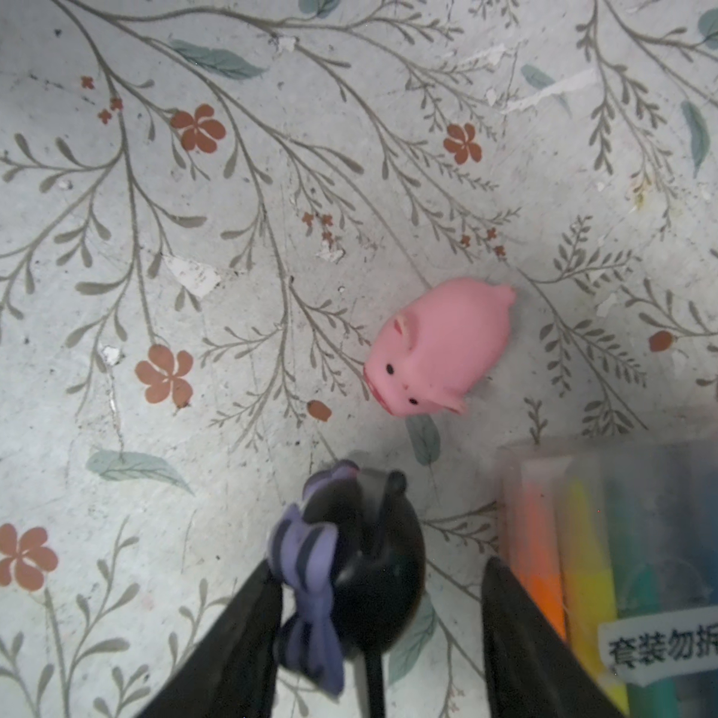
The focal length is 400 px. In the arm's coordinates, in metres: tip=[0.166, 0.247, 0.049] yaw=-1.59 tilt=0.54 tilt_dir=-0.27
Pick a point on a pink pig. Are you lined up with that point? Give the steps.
Pink pig: pixel (438, 345)
Spot straight below the gripper: (379, 579)
Error right in the image ≈ 0.019 m
Error up in the image ≈ 0.053 m
Image right, in the arm's axes = (cos(yaw), sin(yaw)) = (cos(-1.59), sin(-1.59)) = (-0.019, -1.000)
Image up, in the arm's axes = (-sin(yaw), cos(yaw)) = (1.000, -0.019)
Move = error right × image right + error up × image up = 0.019 × (-0.019, -1.000) + 0.053 × (1.000, -0.019) = (0.053, -0.020) m
Target = tip + move = (0.166, 0.247) + (0.053, -0.020) = (0.219, 0.227) m
Length of the move = √(0.053² + (-0.020)²) = 0.057 m
Lined up (within 0.02 m)? 0.057 ≥ 0.02, so no
